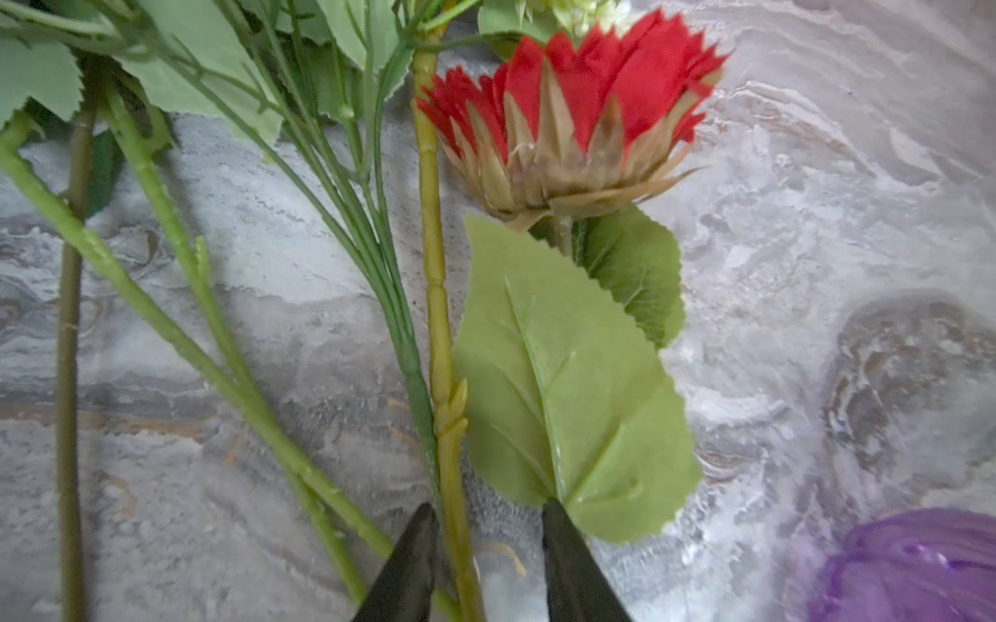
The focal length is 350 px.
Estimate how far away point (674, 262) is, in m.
0.12
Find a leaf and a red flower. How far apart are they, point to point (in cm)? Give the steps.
Leaf: pixel (579, 435), depth ≈ 9.9 cm
Red flower: pixel (565, 132), depth ≈ 8.8 cm
Gap in the image plane ≈ 7.5 cm
Depth gap = 9.9 − 8.8 = 1.1 cm
Straight-line distance = √(gap in the image plane² + depth gap²) = √(7.5² + 1.1²) = 7.6 cm
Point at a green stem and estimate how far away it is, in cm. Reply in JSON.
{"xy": [84, 130], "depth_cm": 11.5}
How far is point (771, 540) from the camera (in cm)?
13.0
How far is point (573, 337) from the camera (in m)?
0.09
